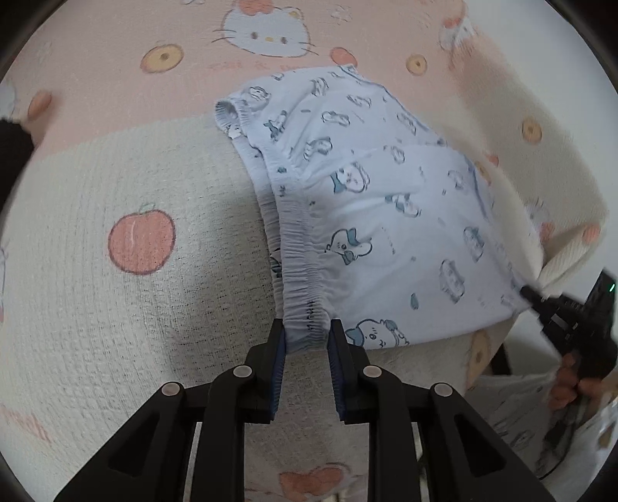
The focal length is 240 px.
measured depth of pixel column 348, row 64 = 34.1 centimeters
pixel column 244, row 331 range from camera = 13.5 centimeters
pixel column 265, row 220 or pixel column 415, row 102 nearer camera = pixel column 265, row 220
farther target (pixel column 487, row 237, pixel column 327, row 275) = pixel column 487, row 237
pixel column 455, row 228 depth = 20.7 centimeters
